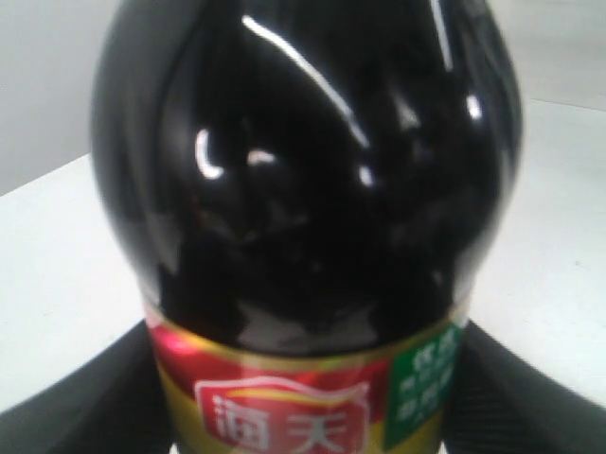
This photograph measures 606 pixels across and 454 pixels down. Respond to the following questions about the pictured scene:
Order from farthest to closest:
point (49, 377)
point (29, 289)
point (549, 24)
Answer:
point (549, 24), point (29, 289), point (49, 377)

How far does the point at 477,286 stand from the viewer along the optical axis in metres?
0.369

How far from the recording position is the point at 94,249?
432mm

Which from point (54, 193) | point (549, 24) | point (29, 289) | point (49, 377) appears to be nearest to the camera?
point (49, 377)

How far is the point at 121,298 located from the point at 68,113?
0.903ft

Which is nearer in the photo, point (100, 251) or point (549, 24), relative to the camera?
point (100, 251)

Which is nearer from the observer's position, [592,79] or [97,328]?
[97,328]

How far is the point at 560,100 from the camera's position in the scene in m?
0.641

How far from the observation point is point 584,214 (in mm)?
432

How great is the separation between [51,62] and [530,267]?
20.47 inches

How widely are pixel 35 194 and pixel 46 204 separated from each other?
27mm

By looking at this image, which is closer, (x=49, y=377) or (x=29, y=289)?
(x=49, y=377)

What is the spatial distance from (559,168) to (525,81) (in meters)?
0.228

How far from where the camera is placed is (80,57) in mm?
538

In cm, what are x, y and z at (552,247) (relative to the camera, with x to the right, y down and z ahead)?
(21.3, 3.5, 39.9)

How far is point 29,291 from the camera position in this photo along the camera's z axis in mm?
391

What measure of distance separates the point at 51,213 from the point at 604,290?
50.0 centimetres

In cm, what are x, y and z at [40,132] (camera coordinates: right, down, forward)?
(-28.7, -8.1, 51.8)

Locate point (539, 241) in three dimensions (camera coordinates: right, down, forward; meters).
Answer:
(0.206, 0.031, 0.408)

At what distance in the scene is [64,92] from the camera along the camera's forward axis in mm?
534

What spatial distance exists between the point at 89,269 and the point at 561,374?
370 millimetres

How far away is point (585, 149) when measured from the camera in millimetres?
523

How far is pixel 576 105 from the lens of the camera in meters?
0.625
